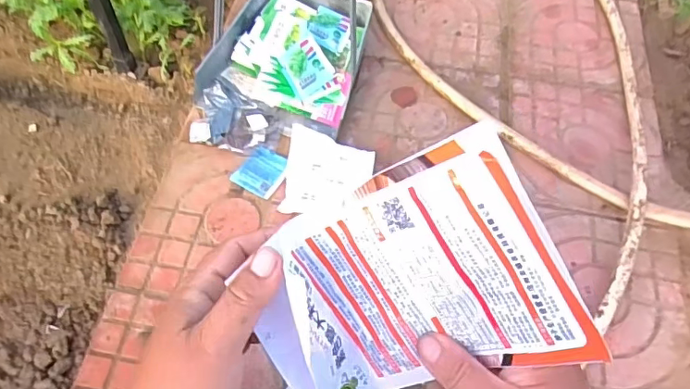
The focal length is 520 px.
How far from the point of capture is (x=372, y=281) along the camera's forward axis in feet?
1.020

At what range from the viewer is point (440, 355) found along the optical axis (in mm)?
297

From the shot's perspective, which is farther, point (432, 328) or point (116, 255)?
point (116, 255)

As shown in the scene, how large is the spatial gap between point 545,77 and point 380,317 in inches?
35.21

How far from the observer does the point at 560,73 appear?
1.067 meters

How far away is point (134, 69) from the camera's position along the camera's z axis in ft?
3.465

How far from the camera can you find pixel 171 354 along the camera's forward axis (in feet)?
0.813

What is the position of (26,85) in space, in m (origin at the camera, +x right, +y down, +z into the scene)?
(-0.675, -0.230, 1.101)

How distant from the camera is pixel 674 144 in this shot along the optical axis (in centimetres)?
99.4

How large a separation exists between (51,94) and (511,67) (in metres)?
0.959

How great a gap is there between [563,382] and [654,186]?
0.803 meters

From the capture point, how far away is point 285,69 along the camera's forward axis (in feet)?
3.252

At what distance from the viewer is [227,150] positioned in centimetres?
94.9

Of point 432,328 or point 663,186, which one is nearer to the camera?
point 432,328

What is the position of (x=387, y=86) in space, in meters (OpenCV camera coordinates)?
(0.085, -0.218, 1.051)

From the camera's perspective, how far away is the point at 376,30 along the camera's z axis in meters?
1.127

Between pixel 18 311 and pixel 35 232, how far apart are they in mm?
134

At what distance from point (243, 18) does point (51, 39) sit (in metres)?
0.399

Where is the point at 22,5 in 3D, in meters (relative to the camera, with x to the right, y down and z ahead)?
(-0.677, -0.397, 1.091)

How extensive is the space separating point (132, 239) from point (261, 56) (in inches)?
16.36

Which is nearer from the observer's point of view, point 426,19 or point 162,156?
point 162,156

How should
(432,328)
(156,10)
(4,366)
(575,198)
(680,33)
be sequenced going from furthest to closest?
(680,33) > (156,10) > (575,198) > (4,366) > (432,328)

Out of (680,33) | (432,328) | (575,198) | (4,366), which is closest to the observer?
(432,328)
